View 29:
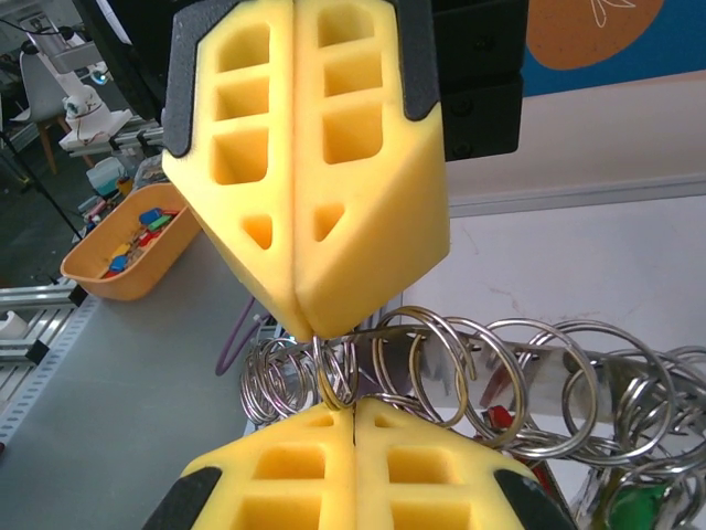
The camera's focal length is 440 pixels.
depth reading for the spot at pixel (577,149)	67.7 cm
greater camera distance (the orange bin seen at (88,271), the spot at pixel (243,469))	The orange bin seen at (88,271)
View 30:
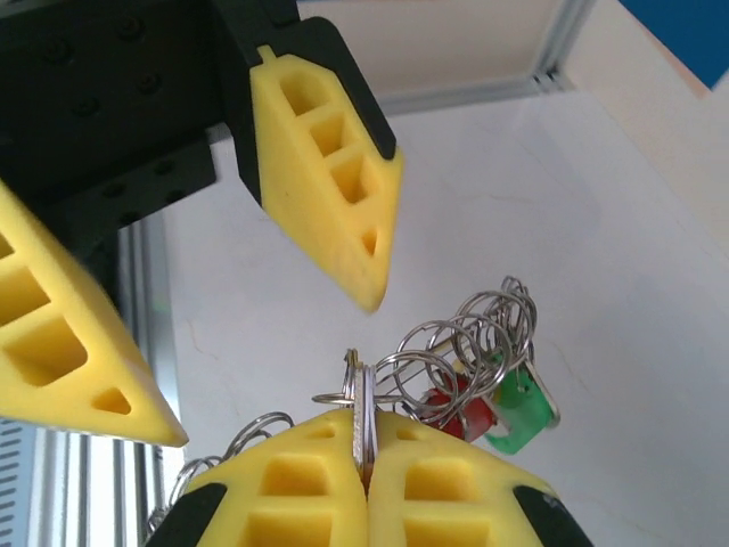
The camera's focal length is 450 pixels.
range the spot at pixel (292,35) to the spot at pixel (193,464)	41.2 cm
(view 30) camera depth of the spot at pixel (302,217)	12.4 cm
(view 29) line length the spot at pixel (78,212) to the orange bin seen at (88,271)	237.0 cm
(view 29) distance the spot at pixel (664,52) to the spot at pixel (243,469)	72.3 cm
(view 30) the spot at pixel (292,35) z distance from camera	10.7 cm
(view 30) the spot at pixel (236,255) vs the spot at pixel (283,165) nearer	The spot at pixel (283,165)
